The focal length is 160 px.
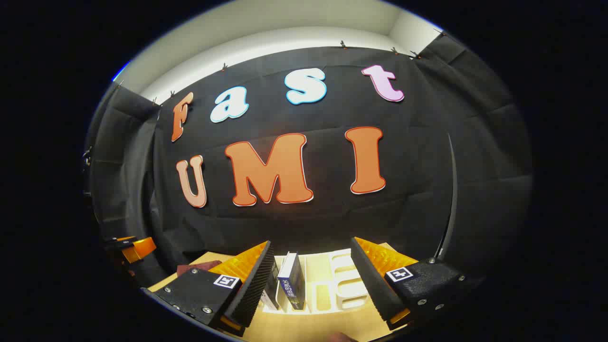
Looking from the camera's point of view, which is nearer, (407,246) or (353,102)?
(353,102)

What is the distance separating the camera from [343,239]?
662mm

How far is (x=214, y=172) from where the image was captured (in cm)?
59.1

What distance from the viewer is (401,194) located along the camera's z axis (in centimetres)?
60.5

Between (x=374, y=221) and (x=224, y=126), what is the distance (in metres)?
0.83

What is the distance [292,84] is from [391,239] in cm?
99.4

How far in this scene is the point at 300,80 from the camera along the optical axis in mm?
548

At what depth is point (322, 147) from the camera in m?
0.57

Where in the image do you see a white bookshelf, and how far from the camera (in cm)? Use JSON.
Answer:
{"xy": [339, 285], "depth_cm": 31.5}

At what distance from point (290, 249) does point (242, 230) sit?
0.850 feet

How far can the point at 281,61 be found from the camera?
52.8cm

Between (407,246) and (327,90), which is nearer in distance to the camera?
(327,90)

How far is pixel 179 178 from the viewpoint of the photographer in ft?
1.89

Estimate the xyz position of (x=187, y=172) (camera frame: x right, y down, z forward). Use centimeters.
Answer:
(-57.9, -1.6, 58.5)

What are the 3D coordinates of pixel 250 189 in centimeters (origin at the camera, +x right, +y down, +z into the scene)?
(-22.9, 6.9, 61.1)

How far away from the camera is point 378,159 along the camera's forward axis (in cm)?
57.6

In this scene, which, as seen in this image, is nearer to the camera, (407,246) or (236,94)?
(236,94)

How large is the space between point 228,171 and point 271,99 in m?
0.39

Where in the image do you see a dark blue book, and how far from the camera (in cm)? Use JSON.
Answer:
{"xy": [292, 280], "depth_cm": 29.0}
